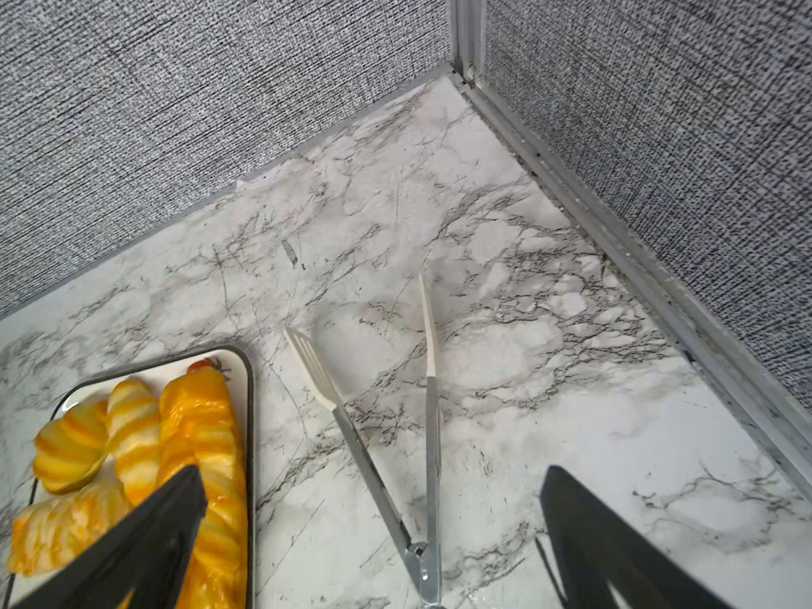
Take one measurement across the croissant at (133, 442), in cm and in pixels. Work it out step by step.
True span ≈ 5.4 cm
Endpoints: (108, 442), (159, 442)
Span in pixels = 159 - 108 = 51 px
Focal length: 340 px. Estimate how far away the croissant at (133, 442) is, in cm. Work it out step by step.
Depth = focal length · true span / span in pixels = 340 · 5.4 / 51 = 36.0 cm
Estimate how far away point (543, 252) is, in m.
0.350
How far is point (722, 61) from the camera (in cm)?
23.9
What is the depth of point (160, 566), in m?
0.071
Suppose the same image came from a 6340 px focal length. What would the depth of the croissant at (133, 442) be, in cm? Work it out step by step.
Depth = focal length · true span / span in pixels = 6340 · 5.4 / 51 = 671.3 cm
